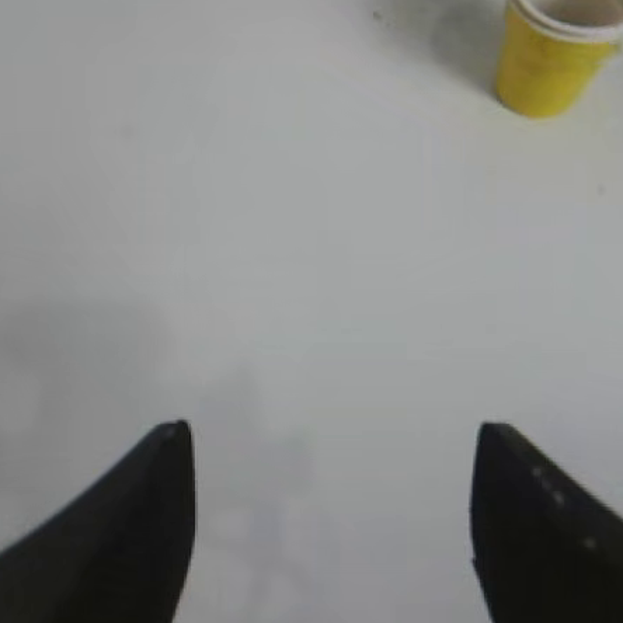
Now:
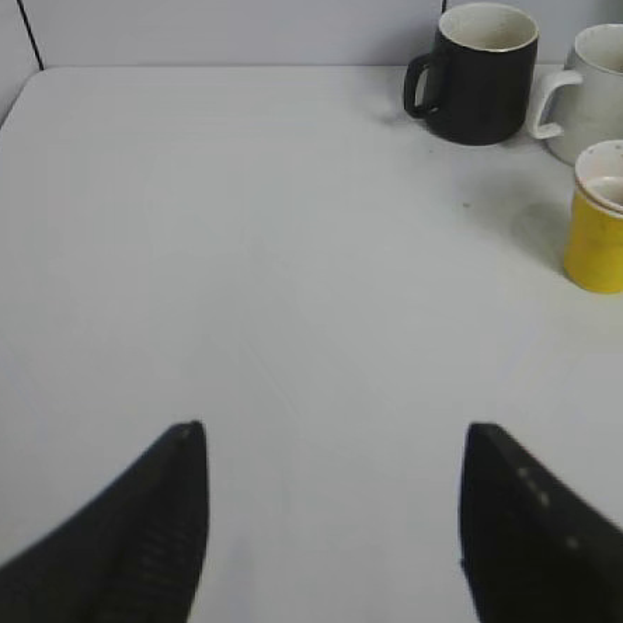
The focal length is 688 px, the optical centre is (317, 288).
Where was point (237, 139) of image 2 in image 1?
out of view
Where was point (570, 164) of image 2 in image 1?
out of view
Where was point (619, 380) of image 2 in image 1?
[563, 231]
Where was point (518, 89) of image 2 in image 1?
out of view
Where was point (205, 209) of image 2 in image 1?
[51, 69]
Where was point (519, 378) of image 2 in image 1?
[453, 246]
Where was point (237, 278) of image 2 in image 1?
[109, 165]
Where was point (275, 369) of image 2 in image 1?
[174, 282]
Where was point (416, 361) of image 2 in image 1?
[335, 244]
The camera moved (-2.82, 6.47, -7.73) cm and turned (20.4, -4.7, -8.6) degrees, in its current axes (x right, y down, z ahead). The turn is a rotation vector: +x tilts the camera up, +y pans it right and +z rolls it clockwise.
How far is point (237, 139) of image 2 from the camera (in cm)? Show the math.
In image 1: out of view, so can't triangulate
Estimated depth ~ 59.0 cm
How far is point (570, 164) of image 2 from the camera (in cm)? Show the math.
In image 1: out of view, so can't triangulate
Estimated depth ~ 57.5 cm
